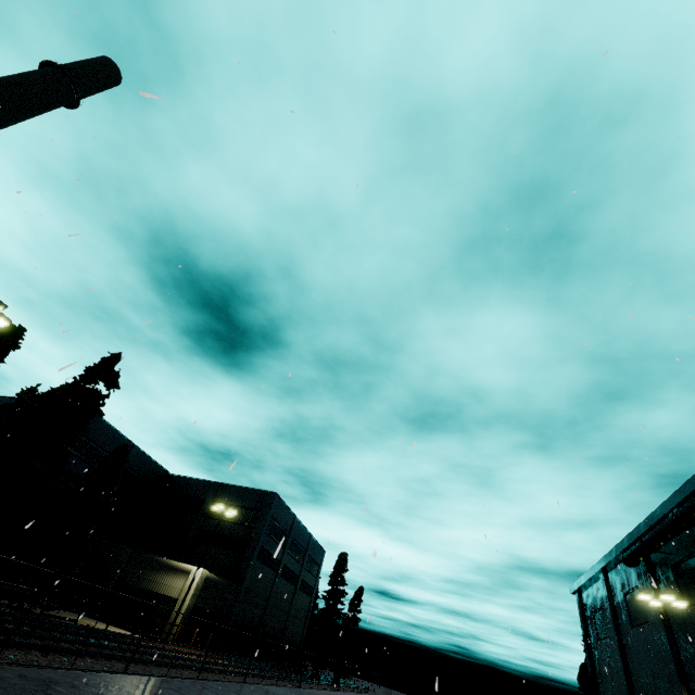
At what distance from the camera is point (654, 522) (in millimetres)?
26078

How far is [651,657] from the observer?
27.8 metres

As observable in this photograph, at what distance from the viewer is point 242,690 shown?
16.8 metres

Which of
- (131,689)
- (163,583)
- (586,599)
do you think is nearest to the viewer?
(131,689)

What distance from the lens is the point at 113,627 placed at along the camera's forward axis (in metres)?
28.0

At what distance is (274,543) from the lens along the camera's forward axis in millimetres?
42750

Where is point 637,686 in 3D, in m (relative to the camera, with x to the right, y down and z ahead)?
(24.69, 28.84, 29.53)

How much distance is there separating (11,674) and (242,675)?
1825 centimetres

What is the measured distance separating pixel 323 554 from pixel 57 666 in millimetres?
54396

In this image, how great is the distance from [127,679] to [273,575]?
35399 mm

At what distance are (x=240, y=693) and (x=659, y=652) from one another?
3171 centimetres

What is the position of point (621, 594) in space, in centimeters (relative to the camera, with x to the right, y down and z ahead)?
(2592, 2335, 3284)

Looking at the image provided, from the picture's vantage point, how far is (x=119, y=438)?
40.1 m

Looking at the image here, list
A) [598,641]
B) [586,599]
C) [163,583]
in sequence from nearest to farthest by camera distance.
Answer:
[163,583] → [598,641] → [586,599]

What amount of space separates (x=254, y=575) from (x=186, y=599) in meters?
11.2

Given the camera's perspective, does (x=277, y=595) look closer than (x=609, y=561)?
No

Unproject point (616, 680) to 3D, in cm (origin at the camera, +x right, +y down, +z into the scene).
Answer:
(2581, 3197, 3338)

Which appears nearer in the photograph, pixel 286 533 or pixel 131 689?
pixel 131 689

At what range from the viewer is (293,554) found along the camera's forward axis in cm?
4841

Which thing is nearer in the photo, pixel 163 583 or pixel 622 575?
pixel 163 583

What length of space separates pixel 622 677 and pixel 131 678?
41499 millimetres

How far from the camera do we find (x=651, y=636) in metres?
27.9

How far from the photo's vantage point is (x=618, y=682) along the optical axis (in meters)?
32.9
